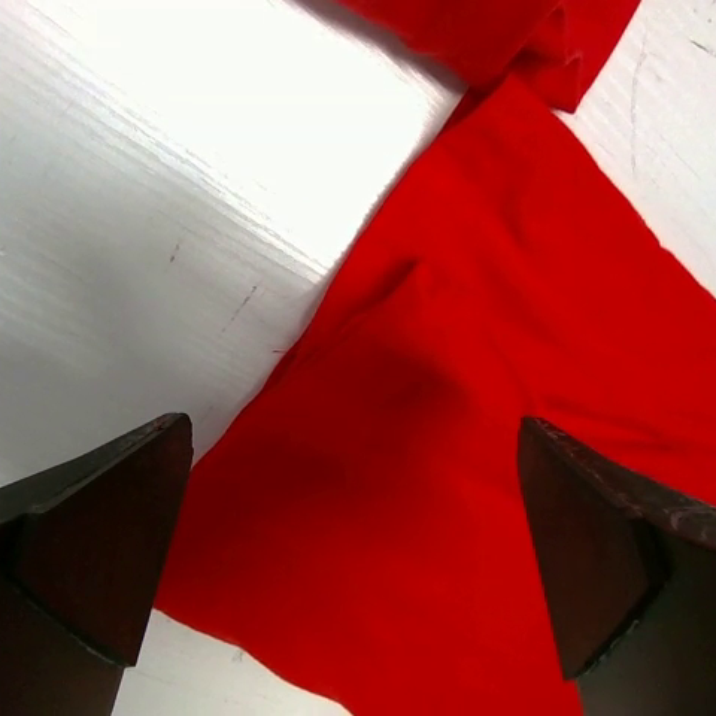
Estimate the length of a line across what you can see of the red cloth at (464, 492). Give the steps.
Real size ≈ 21.6 cm
Opposite edges: (264, 661), (703, 291)
Apparent size = sqrt((703 - 264)^2 + (661 - 291)^2) = 574 px
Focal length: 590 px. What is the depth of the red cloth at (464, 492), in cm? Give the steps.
Depth = focal length * real size / apparent size = 590 * 21.6 / 574 = 22.2 cm
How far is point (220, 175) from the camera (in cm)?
16.9
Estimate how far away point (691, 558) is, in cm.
6.7
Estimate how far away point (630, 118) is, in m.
0.200
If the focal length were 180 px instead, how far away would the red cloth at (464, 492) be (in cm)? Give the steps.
Depth = focal length * real size / apparent size = 180 * 21.6 / 574 = 6.8 cm
